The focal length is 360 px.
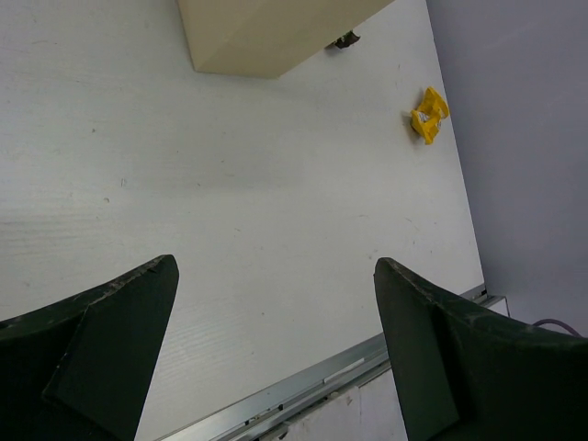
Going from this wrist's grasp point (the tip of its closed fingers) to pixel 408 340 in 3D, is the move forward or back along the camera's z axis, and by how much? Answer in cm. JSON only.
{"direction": "back", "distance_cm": 4.2}

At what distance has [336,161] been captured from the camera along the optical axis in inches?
18.34

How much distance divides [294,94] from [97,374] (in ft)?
1.312

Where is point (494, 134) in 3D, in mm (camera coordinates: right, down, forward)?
(416, -179, 717)

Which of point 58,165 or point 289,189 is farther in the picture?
point 289,189

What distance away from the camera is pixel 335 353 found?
41.1 centimetres

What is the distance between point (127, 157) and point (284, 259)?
18.2cm

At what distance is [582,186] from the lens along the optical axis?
0.626m

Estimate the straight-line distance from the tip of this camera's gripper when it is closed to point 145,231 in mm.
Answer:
182

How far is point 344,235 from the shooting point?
452 mm

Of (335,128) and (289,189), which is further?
(335,128)

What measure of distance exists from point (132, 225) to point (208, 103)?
144mm

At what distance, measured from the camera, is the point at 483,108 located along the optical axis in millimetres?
727

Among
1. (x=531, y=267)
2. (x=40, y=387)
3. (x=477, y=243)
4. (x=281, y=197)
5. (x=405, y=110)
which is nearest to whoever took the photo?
(x=40, y=387)

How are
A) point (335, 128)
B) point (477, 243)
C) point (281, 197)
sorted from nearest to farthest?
point (281, 197) → point (335, 128) → point (477, 243)

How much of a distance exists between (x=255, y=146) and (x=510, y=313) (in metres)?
0.658

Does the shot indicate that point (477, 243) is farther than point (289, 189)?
Yes

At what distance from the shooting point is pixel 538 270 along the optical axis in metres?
0.687

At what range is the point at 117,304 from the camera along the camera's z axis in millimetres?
100

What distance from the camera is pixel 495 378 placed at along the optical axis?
0.203 feet

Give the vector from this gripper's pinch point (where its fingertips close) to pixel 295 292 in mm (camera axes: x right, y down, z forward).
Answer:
(14, 57, 237)

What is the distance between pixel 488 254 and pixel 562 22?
437 mm

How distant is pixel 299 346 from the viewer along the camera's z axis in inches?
14.89

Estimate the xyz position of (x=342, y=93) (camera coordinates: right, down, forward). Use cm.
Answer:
(7.6, -18.1, 49.7)

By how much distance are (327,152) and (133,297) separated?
0.379 metres

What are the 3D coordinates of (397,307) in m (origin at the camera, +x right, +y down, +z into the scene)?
(0.036, 0.028, 0.119)

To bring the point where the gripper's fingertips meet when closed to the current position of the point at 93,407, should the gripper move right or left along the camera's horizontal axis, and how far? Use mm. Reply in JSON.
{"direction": "left", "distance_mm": 43}
